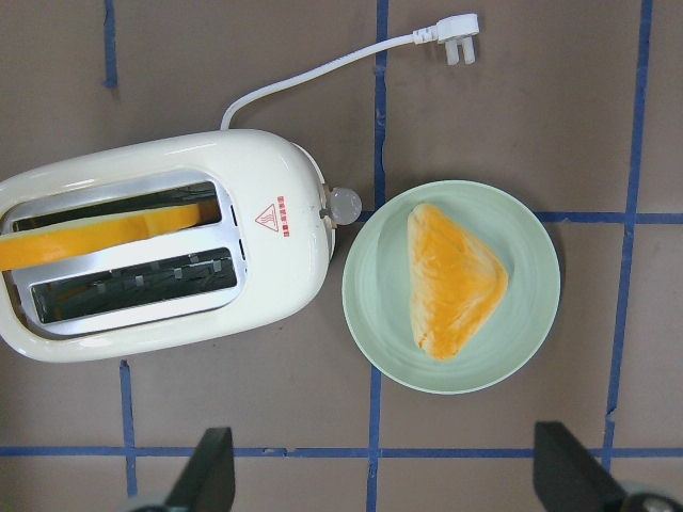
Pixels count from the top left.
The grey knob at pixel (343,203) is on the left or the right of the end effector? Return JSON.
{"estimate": "left"}
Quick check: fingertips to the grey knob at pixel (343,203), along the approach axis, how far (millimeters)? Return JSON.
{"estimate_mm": 174}
